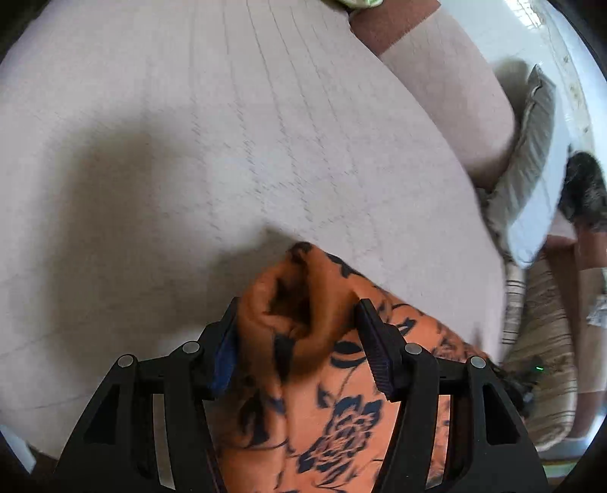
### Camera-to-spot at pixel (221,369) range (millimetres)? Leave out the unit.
74

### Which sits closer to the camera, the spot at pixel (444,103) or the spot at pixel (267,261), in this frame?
spot at pixel (267,261)

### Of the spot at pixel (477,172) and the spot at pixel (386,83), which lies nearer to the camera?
spot at pixel (386,83)

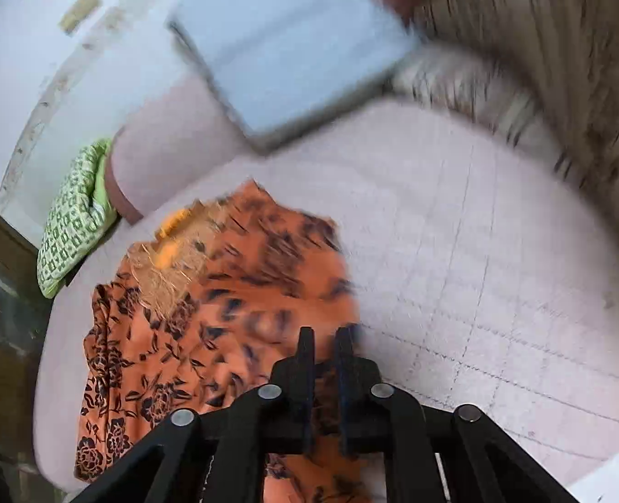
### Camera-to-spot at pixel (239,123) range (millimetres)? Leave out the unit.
448

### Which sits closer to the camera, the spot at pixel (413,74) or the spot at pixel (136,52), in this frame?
spot at pixel (413,74)

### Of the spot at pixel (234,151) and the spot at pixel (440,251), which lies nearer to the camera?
spot at pixel (440,251)

